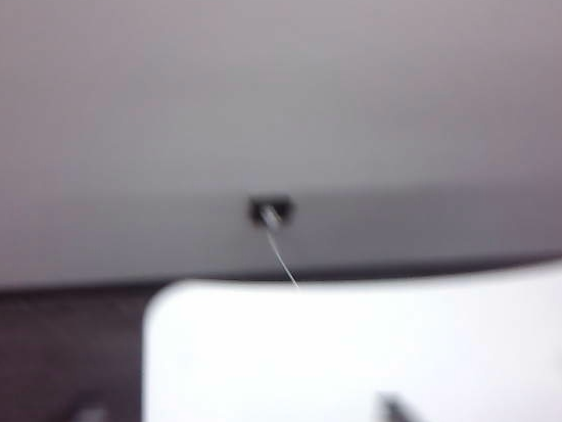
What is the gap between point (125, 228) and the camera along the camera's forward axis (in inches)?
37.15

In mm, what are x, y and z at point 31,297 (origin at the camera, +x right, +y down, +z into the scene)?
(-608, 212, 1134)

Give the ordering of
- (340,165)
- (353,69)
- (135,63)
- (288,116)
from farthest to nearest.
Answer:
(340,165) > (288,116) > (353,69) > (135,63)

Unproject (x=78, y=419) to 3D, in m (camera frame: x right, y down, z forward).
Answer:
(-0.037, 0.038, 0.084)

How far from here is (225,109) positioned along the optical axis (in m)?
0.722

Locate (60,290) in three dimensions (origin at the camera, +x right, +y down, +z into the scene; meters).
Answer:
(-0.534, 0.194, 1.129)

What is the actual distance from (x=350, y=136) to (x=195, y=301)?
44.2 cm

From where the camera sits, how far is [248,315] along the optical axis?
49.7 centimetres

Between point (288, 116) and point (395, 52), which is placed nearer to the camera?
point (395, 52)

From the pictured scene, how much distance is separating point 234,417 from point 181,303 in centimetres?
13.0

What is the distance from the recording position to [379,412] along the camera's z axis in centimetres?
45.3

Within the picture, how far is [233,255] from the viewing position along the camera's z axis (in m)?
1.090

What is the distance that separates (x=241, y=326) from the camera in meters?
0.489

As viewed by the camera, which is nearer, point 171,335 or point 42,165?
point 171,335

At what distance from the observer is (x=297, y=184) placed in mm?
901

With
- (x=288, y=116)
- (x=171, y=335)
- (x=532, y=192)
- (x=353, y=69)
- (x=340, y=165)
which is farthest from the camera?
(x=532, y=192)

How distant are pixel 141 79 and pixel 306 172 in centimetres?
34.5

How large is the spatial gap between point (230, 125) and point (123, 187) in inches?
9.53

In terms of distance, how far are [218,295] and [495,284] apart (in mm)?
330

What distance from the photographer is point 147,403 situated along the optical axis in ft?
1.417

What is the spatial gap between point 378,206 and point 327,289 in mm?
512

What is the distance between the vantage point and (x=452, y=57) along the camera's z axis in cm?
69.9

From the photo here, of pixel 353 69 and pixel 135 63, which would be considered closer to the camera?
pixel 135 63
